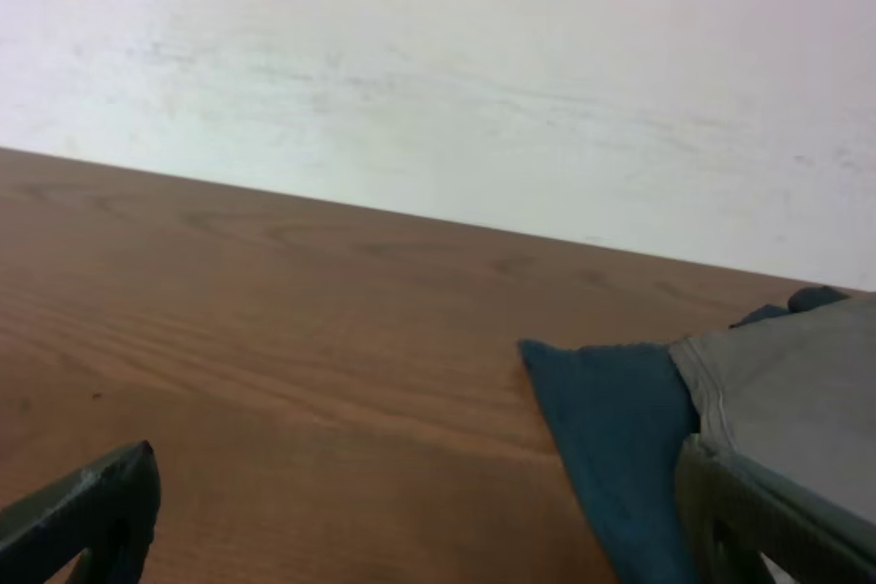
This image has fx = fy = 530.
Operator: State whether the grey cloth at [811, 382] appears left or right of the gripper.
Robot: right
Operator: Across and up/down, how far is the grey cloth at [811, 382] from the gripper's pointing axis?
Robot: right by 10.3 inches; down by 5.0 inches
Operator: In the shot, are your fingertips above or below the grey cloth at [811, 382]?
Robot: below
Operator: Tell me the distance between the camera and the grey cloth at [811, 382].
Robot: around 13.5 inches
